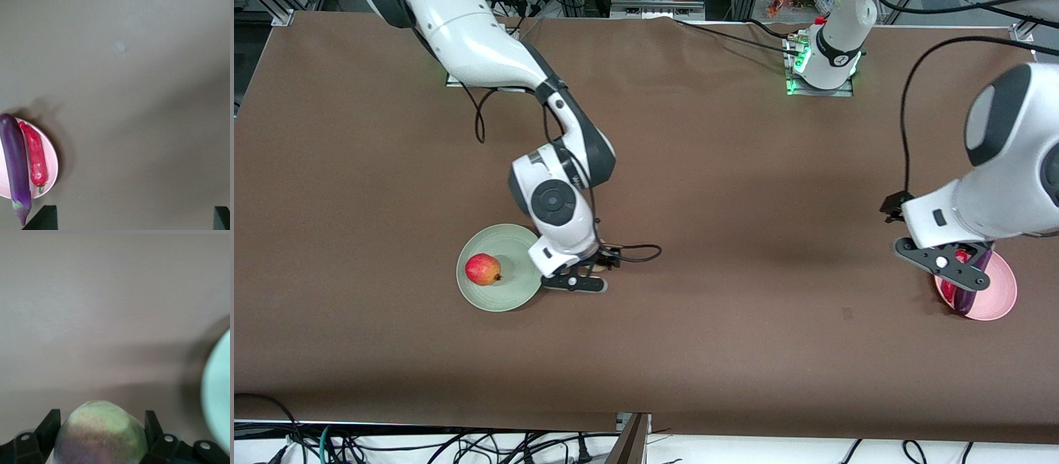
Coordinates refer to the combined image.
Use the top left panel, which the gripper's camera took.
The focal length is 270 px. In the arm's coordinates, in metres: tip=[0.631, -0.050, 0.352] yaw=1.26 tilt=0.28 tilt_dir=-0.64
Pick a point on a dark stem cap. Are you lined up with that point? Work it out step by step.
Dark stem cap: at (16, 166)
Spot straight below the gripper: (164, 79)
Offset right in the image ≈ -0.290 m
Offset up in the image ≈ -0.158 m
Image right, in the arm's axes = (cos(yaw), sin(yaw)) = (cos(1.26), sin(1.26)) = (0.306, 0.952)
Image up, in the arm's axes = (-sin(yaw), cos(yaw)) = (-0.952, 0.306)
Move = offset right × image right + offset up × image up = -0.290 × (0.306, 0.952) + (-0.158) × (-0.952, 0.306) = (0.062, -0.324) m
New position = tip + move = (0.631, -0.050) + (0.062, -0.324) = (0.693, -0.374) m
Distance to move = √(0.062² + (-0.324)²) = 0.330 m
Lined up (within 0.02 m)? 0.330 ≥ 0.02, so no
